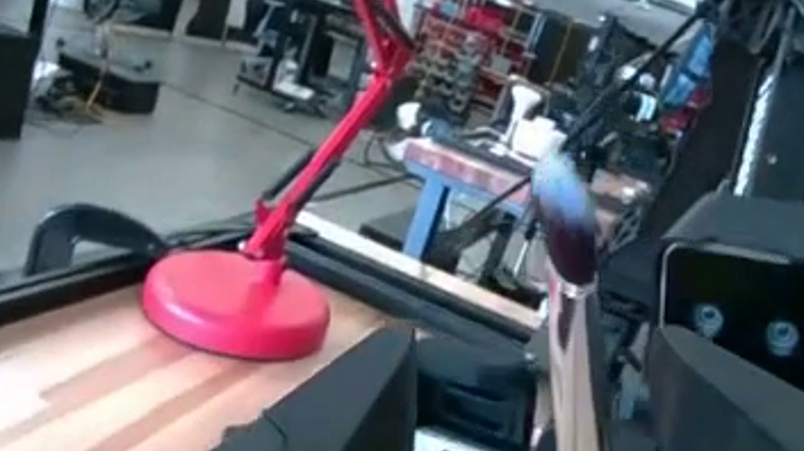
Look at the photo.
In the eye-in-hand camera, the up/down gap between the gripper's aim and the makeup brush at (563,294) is 15mm up.
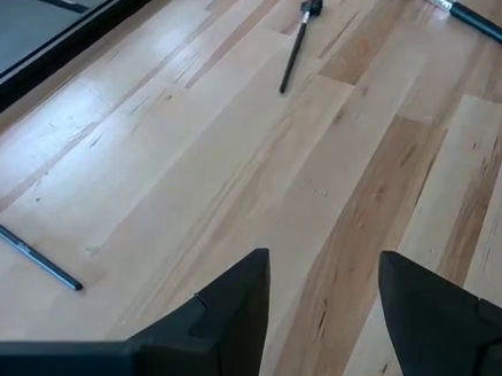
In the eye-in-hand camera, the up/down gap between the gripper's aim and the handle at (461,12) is 112mm up.
